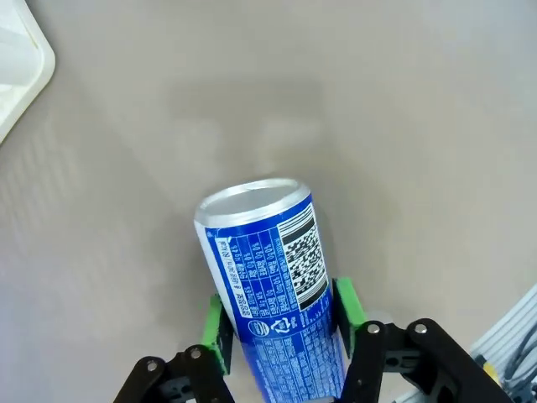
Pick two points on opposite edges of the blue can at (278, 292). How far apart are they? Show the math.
True size ≈ 4.6 cm
Endpoints: (223, 305), (330, 281)
Apparent size = √((330 − 223)² + (305 − 281)²) = 110 px
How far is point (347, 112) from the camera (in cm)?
14.9
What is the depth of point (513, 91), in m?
0.149
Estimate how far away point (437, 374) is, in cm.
8.0
